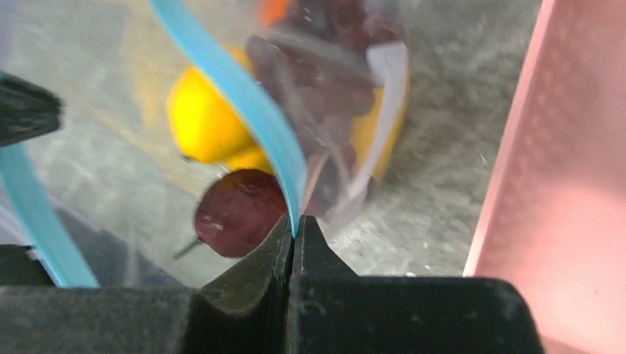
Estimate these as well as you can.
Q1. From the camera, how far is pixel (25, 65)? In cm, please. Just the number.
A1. 50.3

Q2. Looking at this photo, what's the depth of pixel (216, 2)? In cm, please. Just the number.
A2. 37.2

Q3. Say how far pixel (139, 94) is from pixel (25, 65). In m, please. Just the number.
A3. 0.209

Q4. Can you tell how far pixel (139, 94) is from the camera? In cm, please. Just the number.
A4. 42.4

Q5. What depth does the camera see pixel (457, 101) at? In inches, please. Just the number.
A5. 11.5

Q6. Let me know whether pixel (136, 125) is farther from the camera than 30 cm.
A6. Yes

